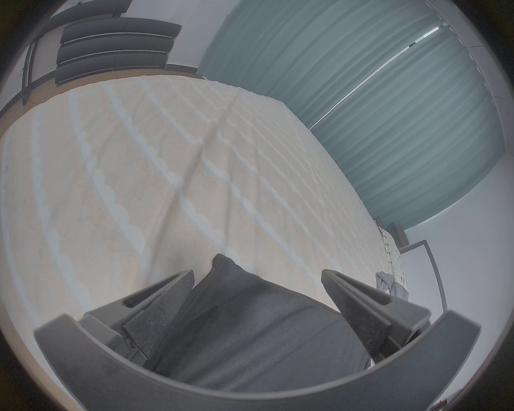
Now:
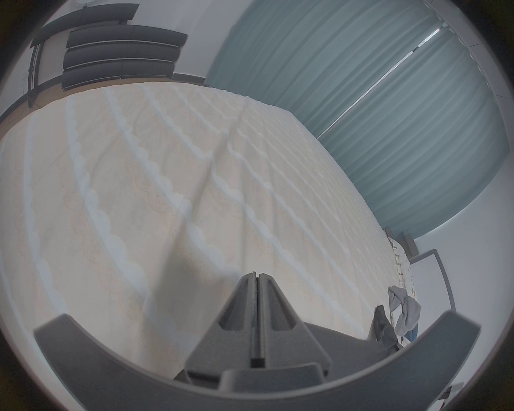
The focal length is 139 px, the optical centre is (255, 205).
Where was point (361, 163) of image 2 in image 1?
[353, 153]
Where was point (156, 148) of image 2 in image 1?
[153, 135]
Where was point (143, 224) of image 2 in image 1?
[143, 196]
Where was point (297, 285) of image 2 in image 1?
[278, 255]
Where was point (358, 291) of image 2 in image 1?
[342, 270]
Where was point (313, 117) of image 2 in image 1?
[306, 107]
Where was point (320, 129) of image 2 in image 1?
[314, 119]
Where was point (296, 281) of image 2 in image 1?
[277, 251]
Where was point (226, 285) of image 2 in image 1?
[211, 247]
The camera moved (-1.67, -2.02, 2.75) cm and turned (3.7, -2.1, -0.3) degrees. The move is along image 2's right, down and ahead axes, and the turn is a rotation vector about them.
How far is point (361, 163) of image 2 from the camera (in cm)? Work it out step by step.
Match in image 1: (353, 153)
Lens distortion: too large to triangulate
Estimated depth ≈ 110.7 cm
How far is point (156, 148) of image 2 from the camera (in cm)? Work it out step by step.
Match in image 1: (153, 135)
Lens distortion: too large to triangulate
Estimated depth ≈ 15.6 cm
